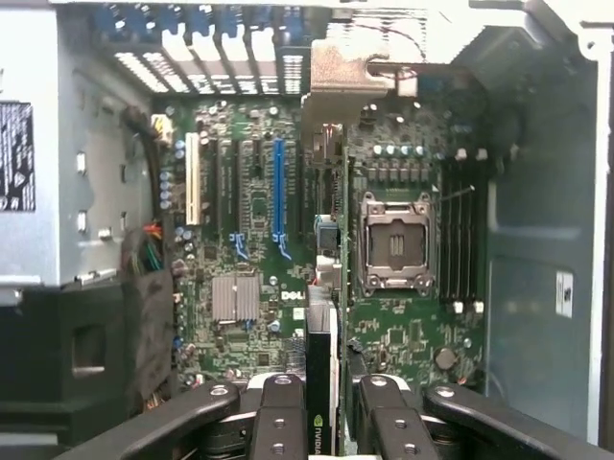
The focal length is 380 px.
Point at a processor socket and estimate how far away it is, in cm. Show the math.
Pixel: (395, 251)
Endpoints: (396, 202), (396, 287)
Size in pixels = 287 - 202 = 85 px
Real size ~ 8.4 cm
Depth = focal length * real size / size in pixels = 380 * 8.4 / 85 = 37.6 cm
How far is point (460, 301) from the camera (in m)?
0.37
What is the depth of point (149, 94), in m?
0.35
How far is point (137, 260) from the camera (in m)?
0.30
